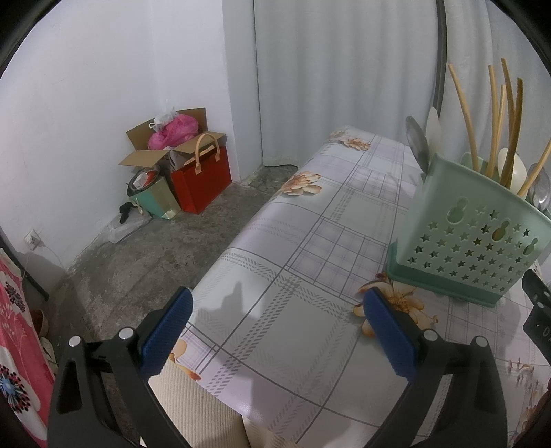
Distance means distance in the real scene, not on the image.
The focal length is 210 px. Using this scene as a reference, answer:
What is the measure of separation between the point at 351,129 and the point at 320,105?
467 mm

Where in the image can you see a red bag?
(203, 179)

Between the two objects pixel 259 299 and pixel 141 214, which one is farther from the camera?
pixel 141 214

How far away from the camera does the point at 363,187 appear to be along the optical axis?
320mm

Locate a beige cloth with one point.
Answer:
[196,407]

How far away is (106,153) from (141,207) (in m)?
0.391

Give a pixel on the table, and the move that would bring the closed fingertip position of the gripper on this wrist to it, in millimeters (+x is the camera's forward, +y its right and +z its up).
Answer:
(293,310), offset (48, 16, -35)

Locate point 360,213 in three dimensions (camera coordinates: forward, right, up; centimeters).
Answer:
(27.3, 11.5, 2.4)

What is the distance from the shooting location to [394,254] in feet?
0.666

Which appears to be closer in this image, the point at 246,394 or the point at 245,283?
the point at 246,394

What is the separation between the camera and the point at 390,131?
0.824m

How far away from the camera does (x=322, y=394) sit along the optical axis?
12.4cm

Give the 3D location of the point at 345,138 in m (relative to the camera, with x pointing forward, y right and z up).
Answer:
(0.501, 0.184, 0.247)

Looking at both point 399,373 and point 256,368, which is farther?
point 256,368

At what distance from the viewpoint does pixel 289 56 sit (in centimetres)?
79.2

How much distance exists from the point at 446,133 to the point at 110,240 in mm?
1713

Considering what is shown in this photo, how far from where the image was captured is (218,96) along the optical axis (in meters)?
0.867

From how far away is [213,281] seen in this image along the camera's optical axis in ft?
0.655

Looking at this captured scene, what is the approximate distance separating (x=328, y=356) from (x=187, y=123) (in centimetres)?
109.6

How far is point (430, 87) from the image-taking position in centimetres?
58.2
